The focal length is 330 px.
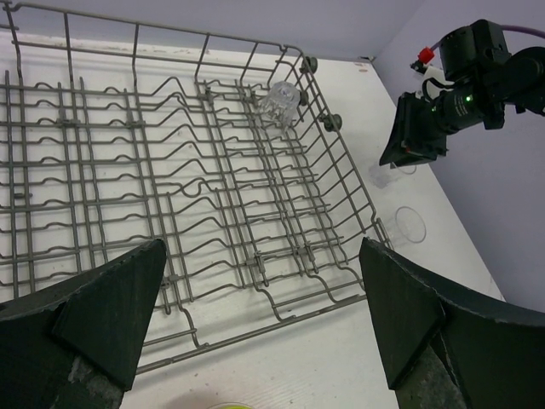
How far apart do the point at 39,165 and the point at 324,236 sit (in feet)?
1.303

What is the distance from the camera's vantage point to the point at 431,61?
535 millimetres

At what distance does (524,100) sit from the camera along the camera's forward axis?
0.366m

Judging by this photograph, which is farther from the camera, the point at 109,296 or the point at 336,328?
the point at 336,328

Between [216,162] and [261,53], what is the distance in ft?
0.982

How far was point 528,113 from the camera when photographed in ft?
2.068

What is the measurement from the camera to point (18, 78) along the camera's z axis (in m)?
0.431

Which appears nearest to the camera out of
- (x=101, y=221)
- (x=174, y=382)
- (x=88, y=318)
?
(x=88, y=318)

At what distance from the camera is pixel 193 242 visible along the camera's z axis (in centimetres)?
43.8

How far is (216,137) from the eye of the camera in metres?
0.530

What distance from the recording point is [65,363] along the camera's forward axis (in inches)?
3.19

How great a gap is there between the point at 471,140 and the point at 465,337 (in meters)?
0.783

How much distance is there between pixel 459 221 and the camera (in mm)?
714

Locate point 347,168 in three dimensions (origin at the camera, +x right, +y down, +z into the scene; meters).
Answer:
(0.131, -0.074, 0.631)

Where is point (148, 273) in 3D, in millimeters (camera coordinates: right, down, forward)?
(-50, 26, 129)

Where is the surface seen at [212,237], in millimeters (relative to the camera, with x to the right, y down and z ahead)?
(-89, 41, 451)

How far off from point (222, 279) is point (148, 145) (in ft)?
0.715

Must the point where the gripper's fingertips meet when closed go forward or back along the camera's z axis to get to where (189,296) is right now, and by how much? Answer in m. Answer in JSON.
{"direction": "forward", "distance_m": 0.257}

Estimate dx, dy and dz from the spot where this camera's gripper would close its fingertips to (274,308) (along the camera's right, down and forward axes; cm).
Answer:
(0.4, 10.0, 25.9)

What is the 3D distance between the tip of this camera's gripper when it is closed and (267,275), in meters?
0.322

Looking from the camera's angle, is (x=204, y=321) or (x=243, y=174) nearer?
(x=204, y=321)

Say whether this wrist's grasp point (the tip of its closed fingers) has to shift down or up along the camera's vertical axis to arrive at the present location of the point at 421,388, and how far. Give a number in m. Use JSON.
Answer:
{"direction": "down", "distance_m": 0.021}

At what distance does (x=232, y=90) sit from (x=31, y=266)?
404 mm

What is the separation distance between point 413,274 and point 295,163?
0.490 m

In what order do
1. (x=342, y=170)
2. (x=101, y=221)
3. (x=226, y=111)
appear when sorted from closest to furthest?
(x=101, y=221)
(x=226, y=111)
(x=342, y=170)

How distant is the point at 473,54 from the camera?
409 mm

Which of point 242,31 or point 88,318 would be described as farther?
point 242,31
